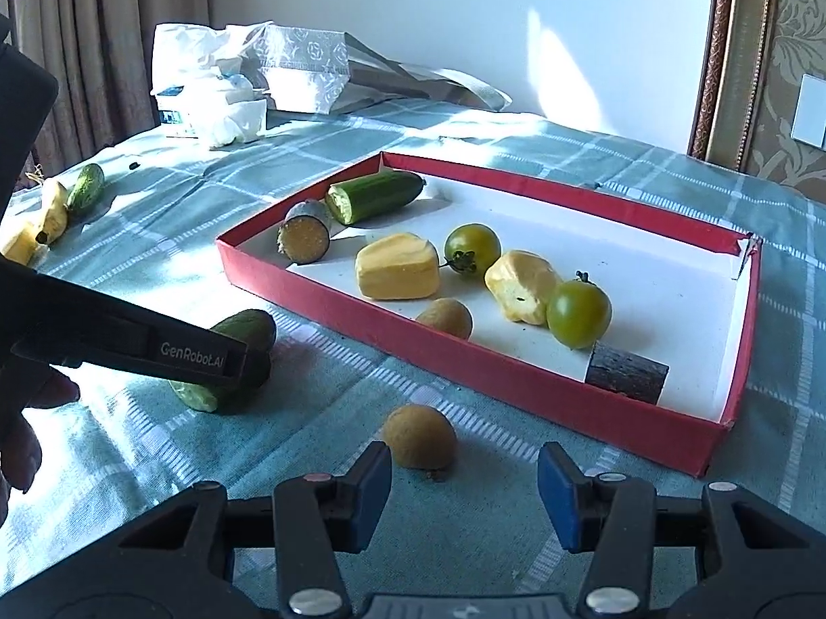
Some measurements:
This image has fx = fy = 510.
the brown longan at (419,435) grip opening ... 3.3 centimeters.
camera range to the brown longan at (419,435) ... 20.0 centimeters.
